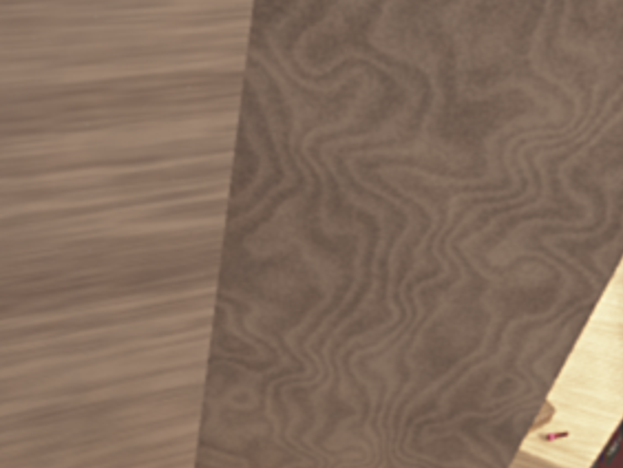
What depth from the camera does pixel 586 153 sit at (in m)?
0.618

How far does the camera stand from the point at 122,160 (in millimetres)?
599

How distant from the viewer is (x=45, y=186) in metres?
0.593

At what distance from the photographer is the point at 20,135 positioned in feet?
1.839

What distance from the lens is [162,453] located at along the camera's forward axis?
2.807 ft

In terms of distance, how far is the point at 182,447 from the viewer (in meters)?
0.859
